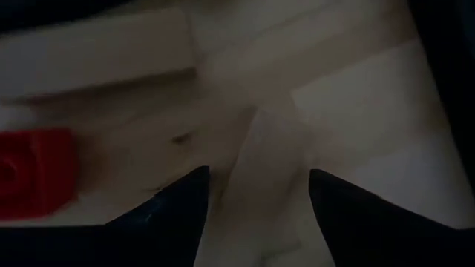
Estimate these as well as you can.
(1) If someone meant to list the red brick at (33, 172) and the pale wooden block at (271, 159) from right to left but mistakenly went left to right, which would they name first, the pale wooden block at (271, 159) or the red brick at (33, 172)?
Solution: The red brick
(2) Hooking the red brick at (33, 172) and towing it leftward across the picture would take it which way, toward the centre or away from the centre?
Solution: Away from the centre
